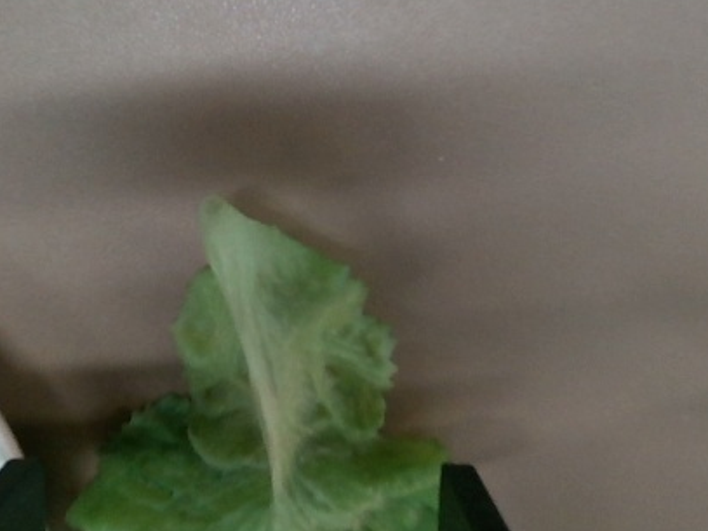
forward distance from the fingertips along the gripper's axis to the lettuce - 2.8 centimetres
